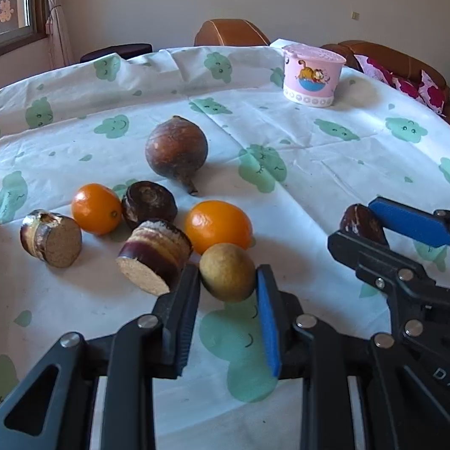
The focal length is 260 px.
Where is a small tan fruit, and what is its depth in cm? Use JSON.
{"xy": [226, 266], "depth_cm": 11.0}
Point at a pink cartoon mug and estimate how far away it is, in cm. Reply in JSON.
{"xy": [311, 68], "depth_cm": 32.1}
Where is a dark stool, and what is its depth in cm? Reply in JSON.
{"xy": [127, 51], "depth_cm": 156.5}
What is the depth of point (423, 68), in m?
2.03
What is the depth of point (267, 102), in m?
0.35
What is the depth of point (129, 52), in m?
1.55
